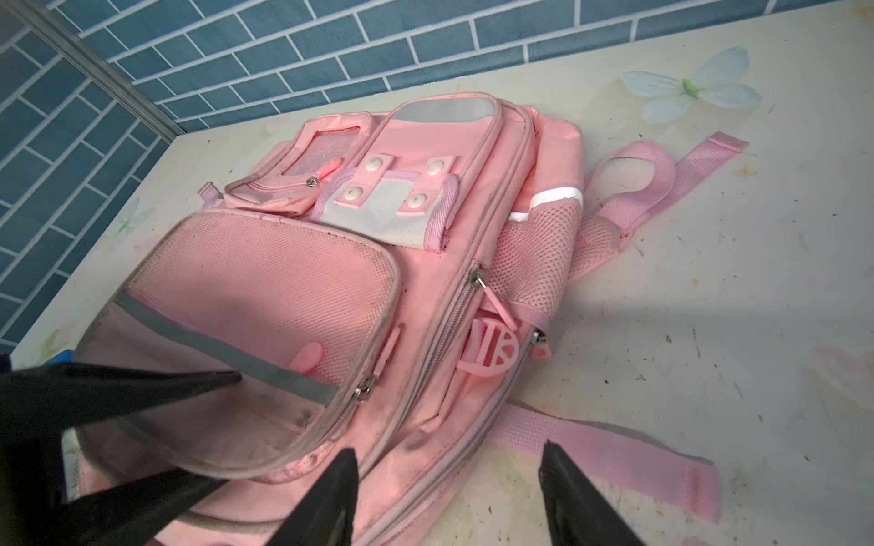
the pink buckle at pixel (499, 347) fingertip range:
81 millimeters
